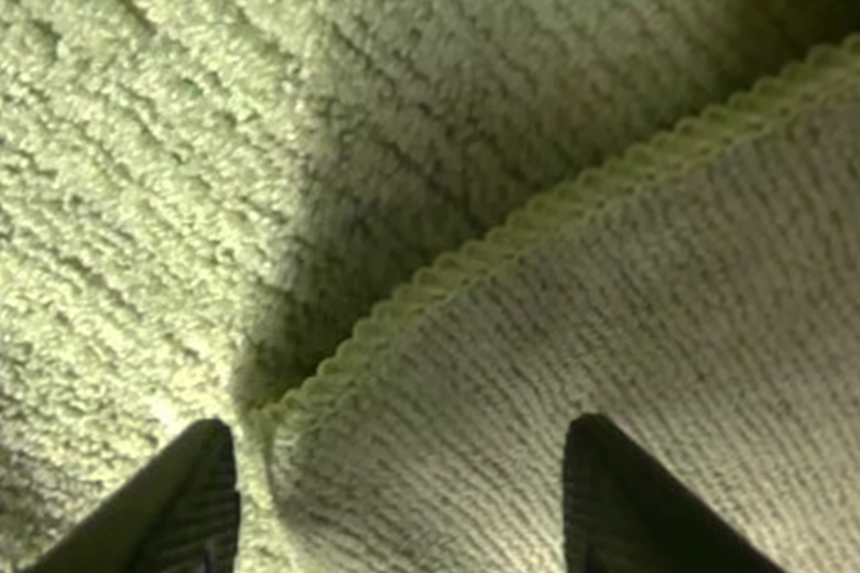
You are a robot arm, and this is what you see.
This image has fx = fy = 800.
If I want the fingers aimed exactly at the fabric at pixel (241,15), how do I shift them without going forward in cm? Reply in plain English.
Slide 1.4cm left and 5.4cm up.

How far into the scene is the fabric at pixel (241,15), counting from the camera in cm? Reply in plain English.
Looks like 7.6cm.

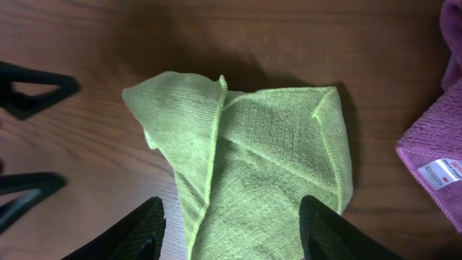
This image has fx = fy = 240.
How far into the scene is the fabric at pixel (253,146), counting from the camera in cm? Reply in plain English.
Looks like 22.5cm.

